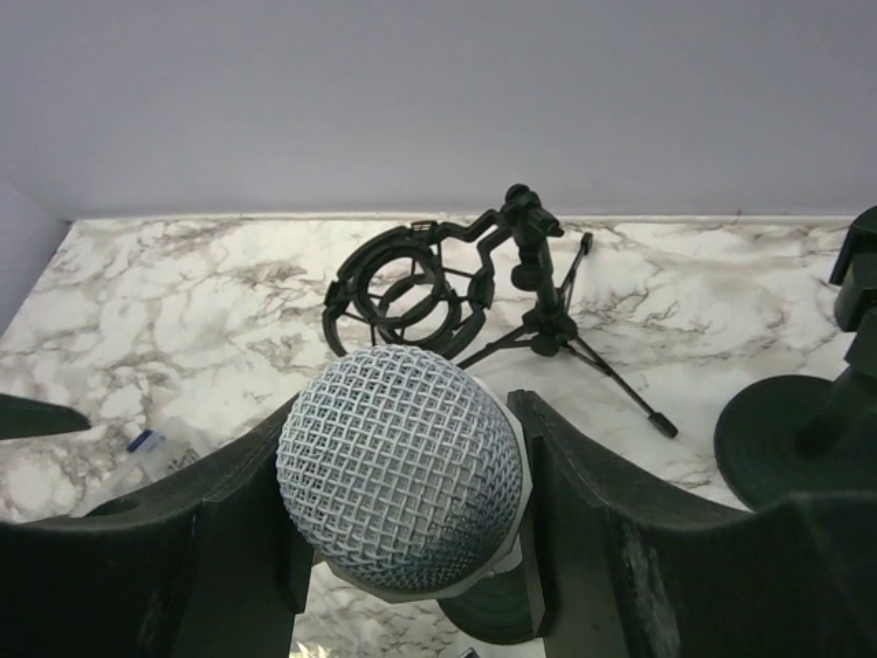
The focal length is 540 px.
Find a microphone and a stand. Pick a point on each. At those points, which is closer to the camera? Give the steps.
Microphone: pixel (403, 472), depth ≈ 9.0 cm
Stand: pixel (546, 329), depth ≈ 40.5 cm
Comparison: 9.0 < 40.5
Closer to the camera: microphone
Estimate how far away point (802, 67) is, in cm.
35.2
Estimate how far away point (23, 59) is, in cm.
51.9
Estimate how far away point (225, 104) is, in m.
0.514
